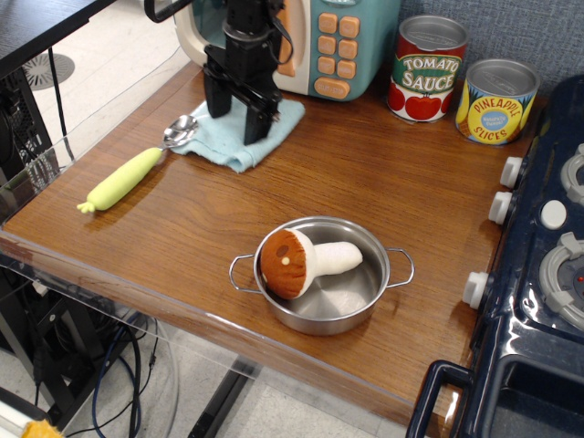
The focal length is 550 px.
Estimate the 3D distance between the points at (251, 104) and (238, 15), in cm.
8.7
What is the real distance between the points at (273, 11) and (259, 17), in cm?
1.4
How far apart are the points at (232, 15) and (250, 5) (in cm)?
2.1
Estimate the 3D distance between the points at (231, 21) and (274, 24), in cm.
4.4
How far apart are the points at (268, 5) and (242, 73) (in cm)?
6.9
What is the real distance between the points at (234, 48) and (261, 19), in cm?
3.8
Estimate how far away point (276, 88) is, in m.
0.51
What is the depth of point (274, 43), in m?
0.51
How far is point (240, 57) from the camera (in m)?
0.50
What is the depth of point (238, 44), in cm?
48.8
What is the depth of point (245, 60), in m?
0.49
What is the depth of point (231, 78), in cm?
51.6
